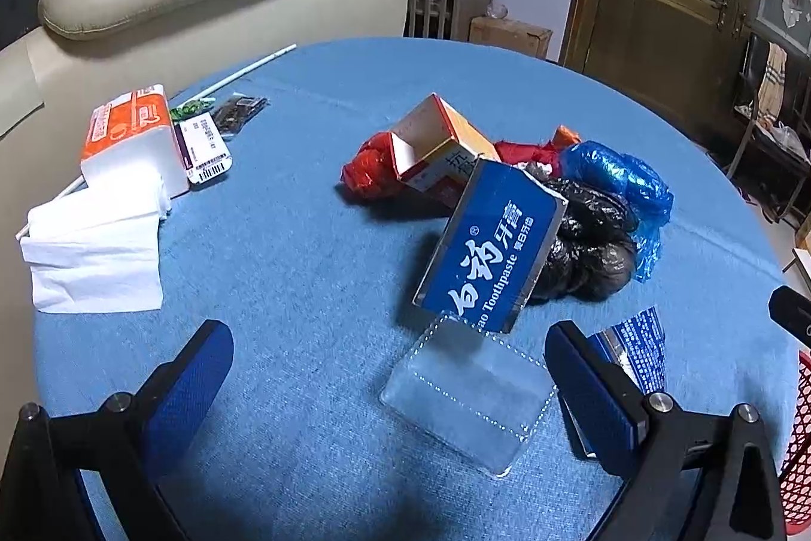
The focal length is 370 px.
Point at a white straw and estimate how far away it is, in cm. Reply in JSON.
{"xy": [292, 46], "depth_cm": 62.3}
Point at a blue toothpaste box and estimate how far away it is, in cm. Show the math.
Location: (492, 251)
Endpoints: (461, 319), (526, 173)
Size in the image = √((526 − 461)² + (319 − 173)²) = 160 px
Physical size ≈ 8.4 cm
Depth = focal length × physical size / size in the image = 370 × 8.4 / 160 = 19.4 cm
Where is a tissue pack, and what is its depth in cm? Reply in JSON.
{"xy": [129, 130], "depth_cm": 24.6}
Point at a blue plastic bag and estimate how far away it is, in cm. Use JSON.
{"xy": [625, 176], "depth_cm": 21.8}
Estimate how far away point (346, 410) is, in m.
0.17
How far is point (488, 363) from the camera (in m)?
0.20
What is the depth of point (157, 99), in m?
0.29
